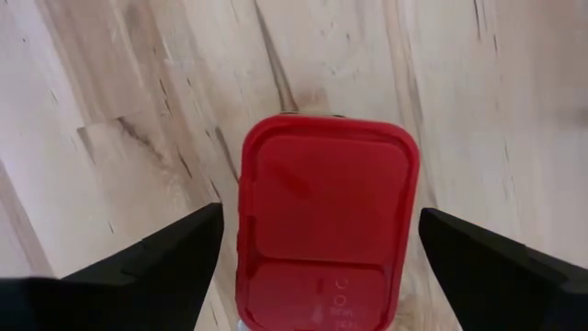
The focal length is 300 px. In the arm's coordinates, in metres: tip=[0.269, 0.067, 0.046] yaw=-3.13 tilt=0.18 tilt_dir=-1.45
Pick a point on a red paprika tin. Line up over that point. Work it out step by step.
Red paprika tin: at (328, 221)
Going straight down, the gripper lands at: (324, 218)
Gap right in the image ≈ -0.001 m
Gap up in the image ≈ 0.009 m
Image right, in the arm's axes = (cos(yaw), sin(yaw)) = (cos(-3.13), sin(-3.13)) = (-1.000, -0.012)
Image up, in the arm's axes = (-sin(yaw), cos(yaw)) = (0.012, -1.000)
Move = gap right · image right + gap up · image up = -0.001 · (-1.000, -0.012) + 0.009 · (0.012, -1.000) = (0.001, -0.009) m
Target = tip + move = (0.269, 0.067) + (0.001, -0.009) = (0.270, 0.058) m
Length of the move = √(0.001² + (-0.009)²) = 0.009 m
Lined up before the move (within 0.02 m)? 0.009 < 0.02, so yes
